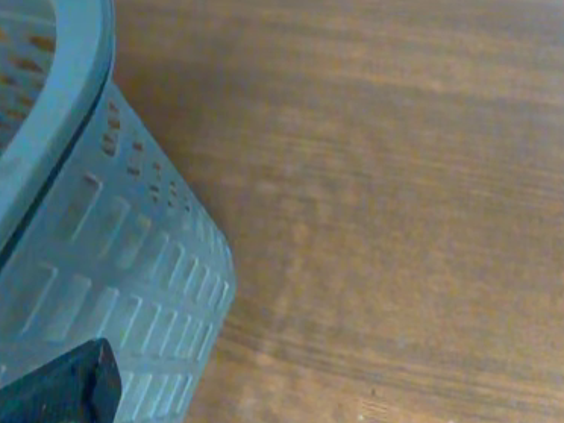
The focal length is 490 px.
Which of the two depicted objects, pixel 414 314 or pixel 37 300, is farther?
pixel 414 314

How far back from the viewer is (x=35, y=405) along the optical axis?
81mm

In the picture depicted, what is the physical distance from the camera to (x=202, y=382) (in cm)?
41.2

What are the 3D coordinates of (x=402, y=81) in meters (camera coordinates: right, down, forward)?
(0.118, -0.128, 0.465)

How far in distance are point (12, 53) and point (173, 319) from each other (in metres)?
0.17

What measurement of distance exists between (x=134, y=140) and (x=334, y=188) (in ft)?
0.78

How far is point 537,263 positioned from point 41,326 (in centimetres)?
33.6

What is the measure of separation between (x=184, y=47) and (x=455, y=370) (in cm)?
43.1

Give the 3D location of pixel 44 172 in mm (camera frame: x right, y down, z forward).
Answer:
(-69, -12, 158)

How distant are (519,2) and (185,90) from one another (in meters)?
0.36

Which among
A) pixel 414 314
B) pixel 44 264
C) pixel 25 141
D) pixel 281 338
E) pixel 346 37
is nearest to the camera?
pixel 25 141

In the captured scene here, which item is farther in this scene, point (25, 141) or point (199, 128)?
point (199, 128)

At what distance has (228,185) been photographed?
1.557 ft

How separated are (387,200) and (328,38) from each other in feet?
0.65

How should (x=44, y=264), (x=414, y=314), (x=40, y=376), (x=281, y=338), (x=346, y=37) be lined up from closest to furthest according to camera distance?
(x=40, y=376), (x=44, y=264), (x=414, y=314), (x=281, y=338), (x=346, y=37)

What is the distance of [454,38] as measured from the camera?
0.47 m

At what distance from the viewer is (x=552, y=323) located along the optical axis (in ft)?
1.15

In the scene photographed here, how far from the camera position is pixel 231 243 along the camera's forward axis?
45.1 centimetres

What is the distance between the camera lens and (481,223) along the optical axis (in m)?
0.39

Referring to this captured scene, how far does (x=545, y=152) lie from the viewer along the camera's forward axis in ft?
1.31

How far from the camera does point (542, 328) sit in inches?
13.80

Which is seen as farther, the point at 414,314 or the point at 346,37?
the point at 346,37

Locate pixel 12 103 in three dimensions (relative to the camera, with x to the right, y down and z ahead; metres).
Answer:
(-0.177, -0.072, 0.356)
